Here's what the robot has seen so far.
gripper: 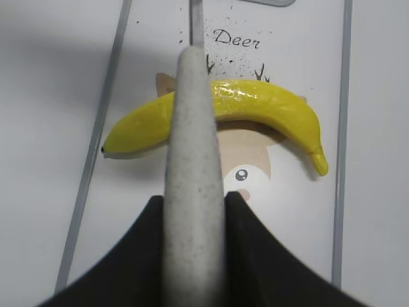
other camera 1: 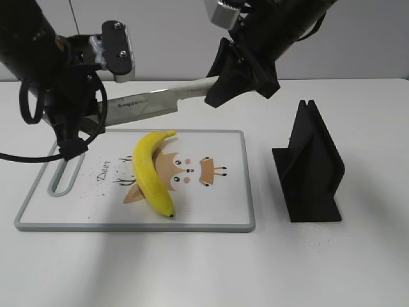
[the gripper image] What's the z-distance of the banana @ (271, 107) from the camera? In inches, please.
11.6 inches
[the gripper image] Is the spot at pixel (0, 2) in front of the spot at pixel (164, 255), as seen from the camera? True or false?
false
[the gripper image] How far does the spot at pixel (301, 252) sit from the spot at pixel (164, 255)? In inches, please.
9.2 inches
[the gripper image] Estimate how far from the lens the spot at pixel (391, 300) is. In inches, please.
11.6 inches
